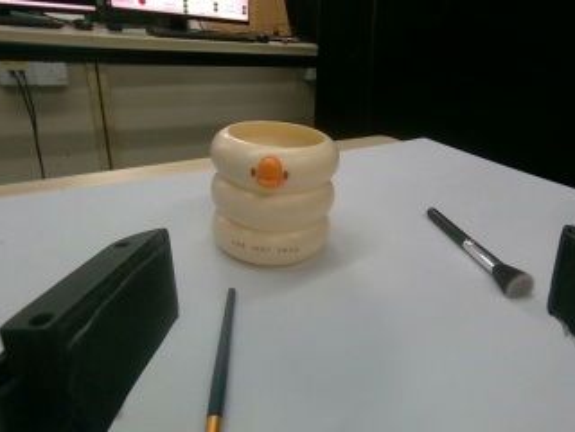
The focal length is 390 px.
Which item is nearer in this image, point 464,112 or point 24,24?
point 464,112

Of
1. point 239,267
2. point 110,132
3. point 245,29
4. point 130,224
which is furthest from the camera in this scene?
point 245,29

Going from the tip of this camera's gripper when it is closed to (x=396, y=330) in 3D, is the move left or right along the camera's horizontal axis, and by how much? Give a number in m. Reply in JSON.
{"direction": "right", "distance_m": 0.054}

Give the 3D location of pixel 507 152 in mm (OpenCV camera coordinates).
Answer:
(647, -188, 1087)

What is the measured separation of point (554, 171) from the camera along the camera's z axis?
0.98 metres

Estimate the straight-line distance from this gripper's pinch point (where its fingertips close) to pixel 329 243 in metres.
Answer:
0.25

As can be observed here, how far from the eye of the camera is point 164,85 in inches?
58.63

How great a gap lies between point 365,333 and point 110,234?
9.22 inches

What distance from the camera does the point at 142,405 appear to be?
20.5cm

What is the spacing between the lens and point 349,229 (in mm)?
387

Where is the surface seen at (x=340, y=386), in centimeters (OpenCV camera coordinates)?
(3.0, 9.6, 21.9)

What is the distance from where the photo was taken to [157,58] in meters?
1.09

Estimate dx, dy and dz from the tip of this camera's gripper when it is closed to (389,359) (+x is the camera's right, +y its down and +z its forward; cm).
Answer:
(4.3, 8.2, 12.6)

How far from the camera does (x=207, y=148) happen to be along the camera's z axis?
66.75 inches

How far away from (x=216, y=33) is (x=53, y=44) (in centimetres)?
92.8

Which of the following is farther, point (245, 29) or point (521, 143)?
point (245, 29)

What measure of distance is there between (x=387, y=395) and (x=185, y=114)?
5.001 feet

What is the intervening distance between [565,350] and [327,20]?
4.560 feet

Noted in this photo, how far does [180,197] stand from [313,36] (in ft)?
5.89

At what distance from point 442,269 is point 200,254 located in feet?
0.69

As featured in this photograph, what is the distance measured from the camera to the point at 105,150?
4.762 feet

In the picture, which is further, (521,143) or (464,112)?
(464,112)

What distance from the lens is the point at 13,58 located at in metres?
0.92

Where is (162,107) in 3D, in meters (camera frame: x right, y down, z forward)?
(-0.466, -0.410, 1.516)

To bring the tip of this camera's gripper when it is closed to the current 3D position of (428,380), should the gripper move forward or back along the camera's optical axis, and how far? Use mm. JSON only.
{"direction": "forward", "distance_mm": 112}

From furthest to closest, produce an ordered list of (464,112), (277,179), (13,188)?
(464,112), (13,188), (277,179)

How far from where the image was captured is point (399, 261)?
338mm
